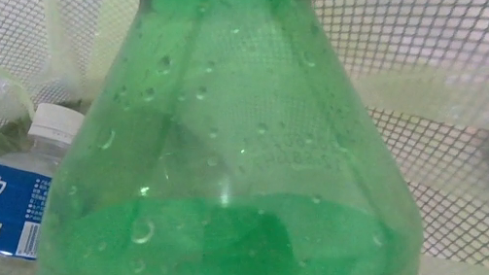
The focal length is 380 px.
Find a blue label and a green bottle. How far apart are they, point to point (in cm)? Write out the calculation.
Blue label: at (2, 224), depth ≈ 19.9 cm
Green bottle: at (229, 252), depth ≈ 5.6 cm
Gap across the image ≈ 11.9 cm
Depth gap = 19.9 − 5.6 = 14.3 cm
Straight-line distance = √(gap across the image² + depth gap²) = √(11.9² + 14.3²) = 18.6 cm
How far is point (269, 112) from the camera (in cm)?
6.4
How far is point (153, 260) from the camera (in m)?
0.06
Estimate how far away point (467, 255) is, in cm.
12.6
